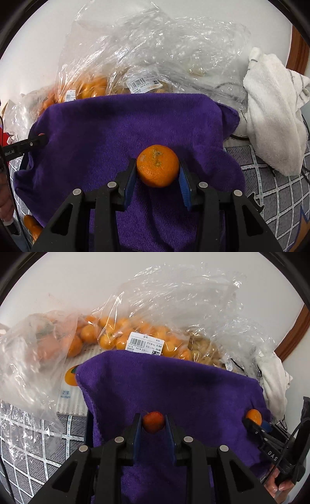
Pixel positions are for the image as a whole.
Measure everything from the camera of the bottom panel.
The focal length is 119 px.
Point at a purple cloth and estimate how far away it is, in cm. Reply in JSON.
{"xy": [174, 387], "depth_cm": 17.2}
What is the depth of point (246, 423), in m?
0.17
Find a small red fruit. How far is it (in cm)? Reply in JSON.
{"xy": [153, 421], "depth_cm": 11.1}
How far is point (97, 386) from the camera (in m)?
0.11
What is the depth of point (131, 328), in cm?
17.7
